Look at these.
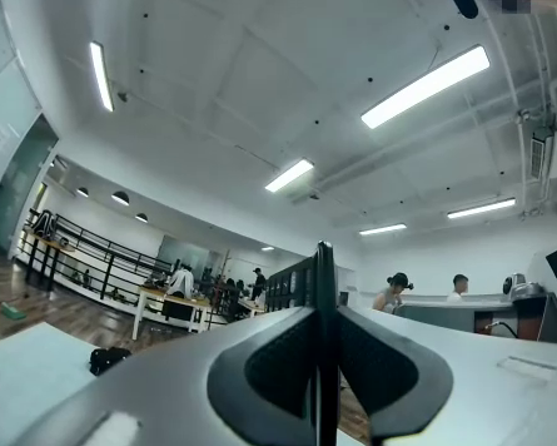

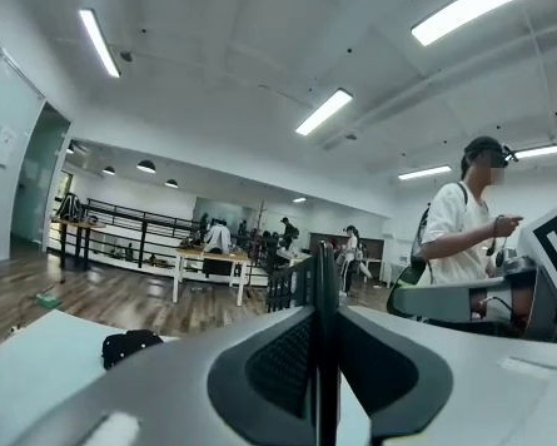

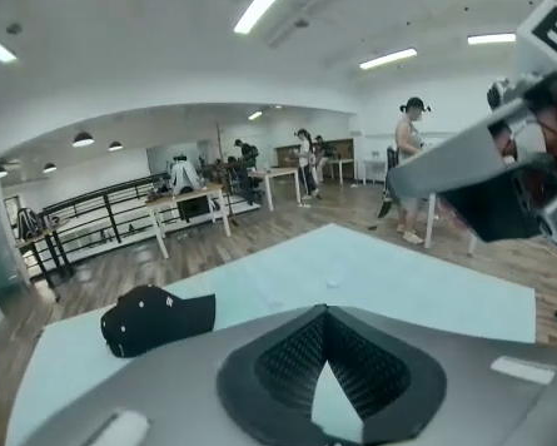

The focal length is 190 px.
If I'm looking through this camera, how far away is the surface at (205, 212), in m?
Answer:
approximately 3.70 m
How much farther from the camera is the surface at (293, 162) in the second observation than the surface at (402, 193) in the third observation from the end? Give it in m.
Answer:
0.81 m
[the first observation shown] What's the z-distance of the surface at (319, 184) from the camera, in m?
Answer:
approximately 3.90 m
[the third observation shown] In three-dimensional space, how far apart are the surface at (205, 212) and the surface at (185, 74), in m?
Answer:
approximately 2.48 m
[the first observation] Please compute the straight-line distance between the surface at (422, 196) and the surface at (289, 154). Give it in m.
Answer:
approximately 2.85 m
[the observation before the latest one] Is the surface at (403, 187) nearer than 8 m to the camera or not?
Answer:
yes
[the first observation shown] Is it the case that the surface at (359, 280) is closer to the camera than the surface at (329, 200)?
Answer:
no
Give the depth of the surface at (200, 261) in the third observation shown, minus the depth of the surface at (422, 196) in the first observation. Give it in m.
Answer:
-0.85 m
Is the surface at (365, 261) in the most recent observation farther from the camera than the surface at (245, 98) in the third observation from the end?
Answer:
no
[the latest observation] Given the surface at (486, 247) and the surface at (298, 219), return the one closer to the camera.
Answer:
the surface at (486, 247)
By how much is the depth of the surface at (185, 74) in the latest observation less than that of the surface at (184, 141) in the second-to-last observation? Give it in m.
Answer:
0.65 m
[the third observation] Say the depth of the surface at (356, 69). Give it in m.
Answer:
approximately 3.71 m
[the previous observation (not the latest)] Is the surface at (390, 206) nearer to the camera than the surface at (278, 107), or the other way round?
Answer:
the surface at (278, 107)
